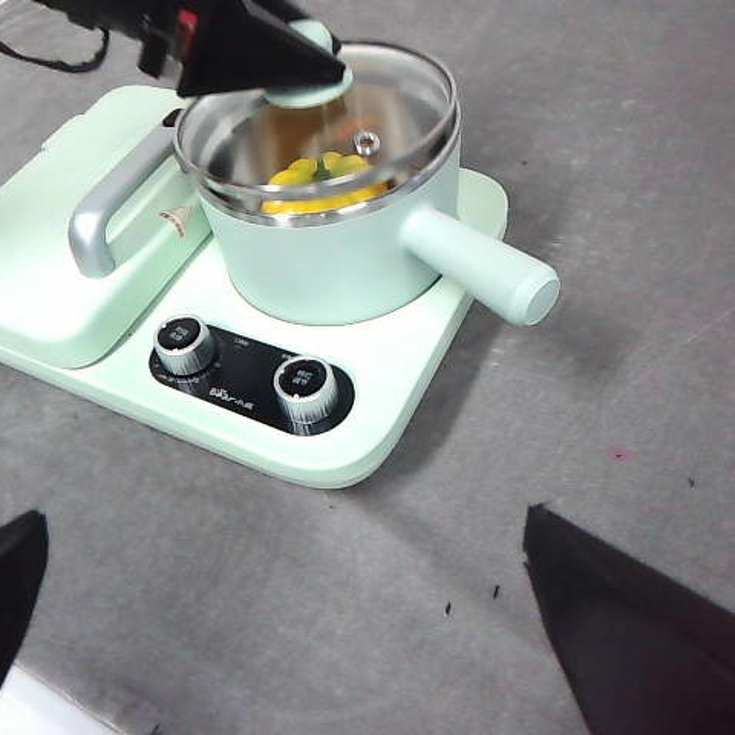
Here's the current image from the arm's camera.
(1) The pumpkin seen at (299,172) — how far ahead of the fingertips along the approach axis?
Solution: Estimated 291 mm.
(2) Sighting down the gripper, is the pumpkin seen at (299,172) within 20 mm of that line? True or false?
Solution: False
